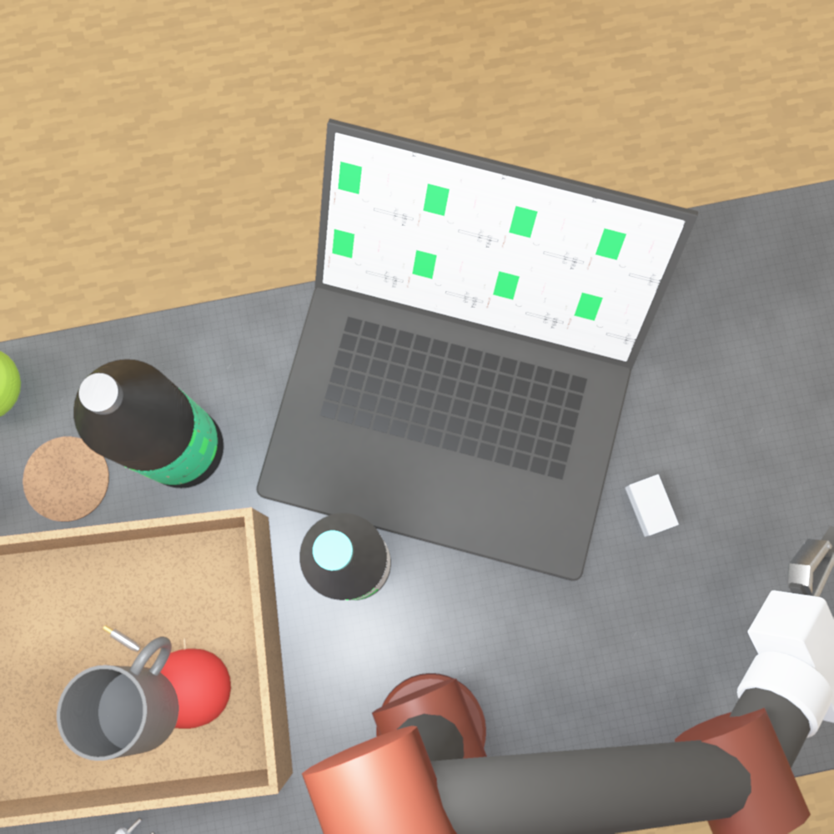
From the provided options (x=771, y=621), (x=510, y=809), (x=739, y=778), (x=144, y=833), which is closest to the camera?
(x=510, y=809)

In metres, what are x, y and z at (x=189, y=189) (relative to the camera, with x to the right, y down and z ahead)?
(-0.448, -0.448, 2.174)

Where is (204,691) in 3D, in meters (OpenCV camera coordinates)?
(-0.202, 0.262, 1.050)

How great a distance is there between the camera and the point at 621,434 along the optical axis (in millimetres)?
1170

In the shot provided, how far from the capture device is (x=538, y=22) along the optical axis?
2231 mm

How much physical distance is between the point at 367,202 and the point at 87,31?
4.677ft

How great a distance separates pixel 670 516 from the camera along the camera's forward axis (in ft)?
3.71

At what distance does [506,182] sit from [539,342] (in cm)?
20.9

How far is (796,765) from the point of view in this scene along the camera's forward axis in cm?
111.4

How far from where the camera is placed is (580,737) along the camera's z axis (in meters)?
1.12

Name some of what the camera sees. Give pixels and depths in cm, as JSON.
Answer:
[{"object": "laptop", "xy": [467, 348], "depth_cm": 117.3}, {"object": "block", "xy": [651, 505], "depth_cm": 113.2}]

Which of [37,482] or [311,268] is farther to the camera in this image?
[311,268]

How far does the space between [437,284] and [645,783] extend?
53.7 centimetres

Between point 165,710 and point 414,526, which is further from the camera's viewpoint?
point 414,526

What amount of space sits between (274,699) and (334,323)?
0.39 metres

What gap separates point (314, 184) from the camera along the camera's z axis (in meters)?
2.17

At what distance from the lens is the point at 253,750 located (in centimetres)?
111.4

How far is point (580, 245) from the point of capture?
105.8 cm
